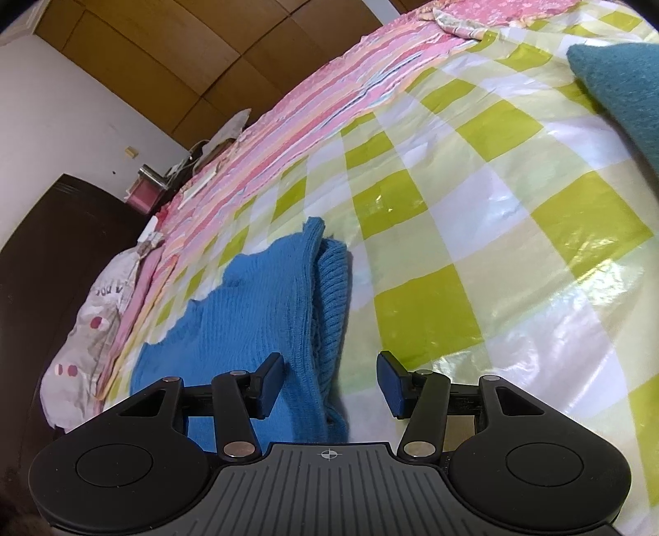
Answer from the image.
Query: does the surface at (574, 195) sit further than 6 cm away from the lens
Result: yes
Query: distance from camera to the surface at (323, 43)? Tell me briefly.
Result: The surface at (323, 43) sits 155.4 cm from the camera.
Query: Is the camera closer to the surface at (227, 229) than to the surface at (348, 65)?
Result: yes
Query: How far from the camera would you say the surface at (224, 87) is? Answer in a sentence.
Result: The distance from the camera to the surface at (224, 87) comes out to 171.8 cm.
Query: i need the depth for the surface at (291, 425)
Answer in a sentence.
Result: In this image, the depth of the surface at (291, 425) is roughly 12.8 cm.
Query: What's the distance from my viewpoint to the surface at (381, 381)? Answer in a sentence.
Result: In this image, the depth of the surface at (381, 381) is roughly 12.1 cm.
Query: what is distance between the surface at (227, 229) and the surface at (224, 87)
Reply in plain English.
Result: Straight-line distance, the surface at (227, 229) to the surface at (224, 87): 185.6 cm.
